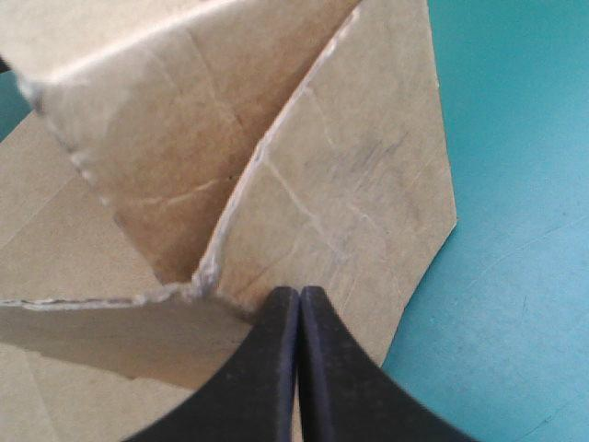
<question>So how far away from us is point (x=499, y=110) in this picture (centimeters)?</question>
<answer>About 29cm.</answer>
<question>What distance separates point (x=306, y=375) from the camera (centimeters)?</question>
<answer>About 9cm.</answer>
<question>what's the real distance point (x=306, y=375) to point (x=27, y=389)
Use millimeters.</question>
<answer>About 315mm.</answer>
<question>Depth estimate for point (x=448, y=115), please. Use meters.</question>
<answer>About 0.30m.</answer>
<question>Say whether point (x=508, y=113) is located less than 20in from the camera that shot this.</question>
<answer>Yes.</answer>
